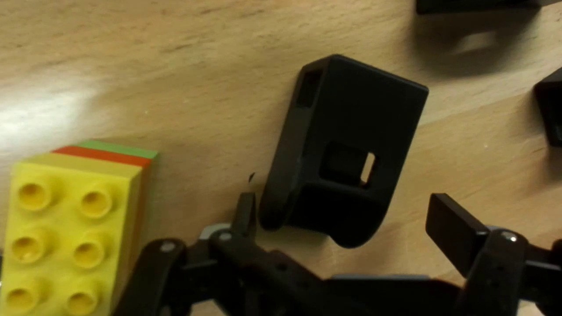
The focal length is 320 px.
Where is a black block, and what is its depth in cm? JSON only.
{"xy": [356, 106], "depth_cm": 12.4}
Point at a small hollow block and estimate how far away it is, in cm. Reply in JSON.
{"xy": [73, 192], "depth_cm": 9.5}
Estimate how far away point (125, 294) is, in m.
0.086
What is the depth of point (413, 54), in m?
0.173
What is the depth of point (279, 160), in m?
0.151
